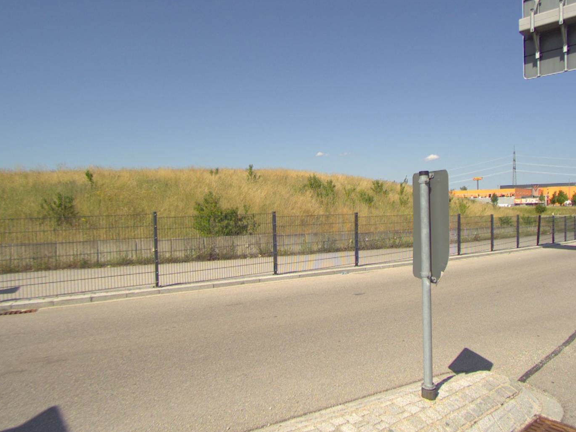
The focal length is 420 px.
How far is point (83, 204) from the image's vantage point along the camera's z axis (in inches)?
656

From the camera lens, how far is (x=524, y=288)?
8.04m

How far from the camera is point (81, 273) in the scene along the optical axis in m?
10.3

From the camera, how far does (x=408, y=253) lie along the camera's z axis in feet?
48.3

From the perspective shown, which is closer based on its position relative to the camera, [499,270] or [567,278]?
[567,278]

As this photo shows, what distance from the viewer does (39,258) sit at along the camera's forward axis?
11.2 meters

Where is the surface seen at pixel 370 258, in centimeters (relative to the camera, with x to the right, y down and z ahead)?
(263, 129, 1330)

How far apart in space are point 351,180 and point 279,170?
275 inches

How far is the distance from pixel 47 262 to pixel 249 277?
239 inches

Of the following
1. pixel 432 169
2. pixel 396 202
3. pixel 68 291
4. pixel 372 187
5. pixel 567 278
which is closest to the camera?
pixel 432 169

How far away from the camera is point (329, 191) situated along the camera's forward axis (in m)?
25.8

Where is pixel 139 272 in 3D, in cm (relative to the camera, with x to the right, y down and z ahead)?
(-359, 132, 1028)

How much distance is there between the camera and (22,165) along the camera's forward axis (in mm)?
23836

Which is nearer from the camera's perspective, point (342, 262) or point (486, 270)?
point (486, 270)

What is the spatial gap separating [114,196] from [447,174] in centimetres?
1693

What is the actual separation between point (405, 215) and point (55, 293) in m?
24.8

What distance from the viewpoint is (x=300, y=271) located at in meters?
9.38

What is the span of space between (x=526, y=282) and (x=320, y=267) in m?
4.44

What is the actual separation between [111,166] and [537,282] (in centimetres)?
2342

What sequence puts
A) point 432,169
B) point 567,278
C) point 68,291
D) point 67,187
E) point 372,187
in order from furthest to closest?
point 372,187 → point 67,187 → point 567,278 → point 68,291 → point 432,169

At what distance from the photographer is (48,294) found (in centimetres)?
740

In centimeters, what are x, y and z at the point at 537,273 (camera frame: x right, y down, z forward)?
(610, 134, 1002)

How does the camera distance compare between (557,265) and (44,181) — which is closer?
(557,265)
